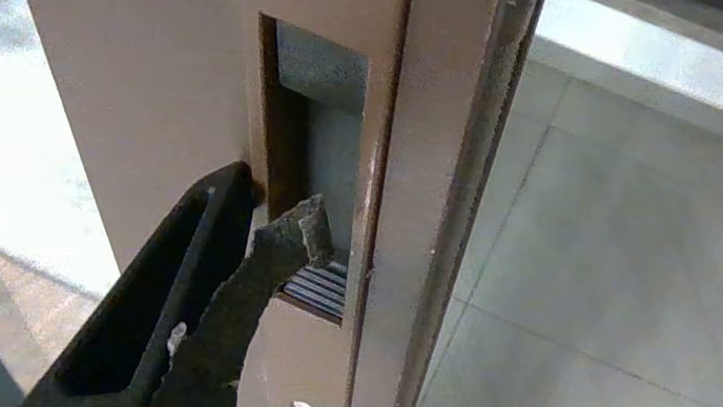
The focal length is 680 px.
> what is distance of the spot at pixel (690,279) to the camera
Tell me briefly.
Depth: 1.34 meters.
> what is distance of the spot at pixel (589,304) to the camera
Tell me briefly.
Depth: 1.30 meters.
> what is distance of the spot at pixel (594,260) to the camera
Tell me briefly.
Depth: 1.36 meters.
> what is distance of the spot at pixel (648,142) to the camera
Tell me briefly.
Depth: 1.55 meters.
